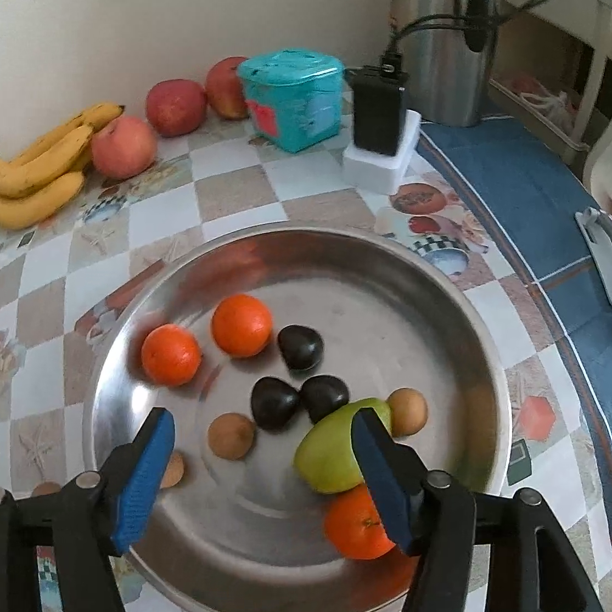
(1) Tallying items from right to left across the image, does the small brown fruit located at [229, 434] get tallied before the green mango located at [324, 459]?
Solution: no
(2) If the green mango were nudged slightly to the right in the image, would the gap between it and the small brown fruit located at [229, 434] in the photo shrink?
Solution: no
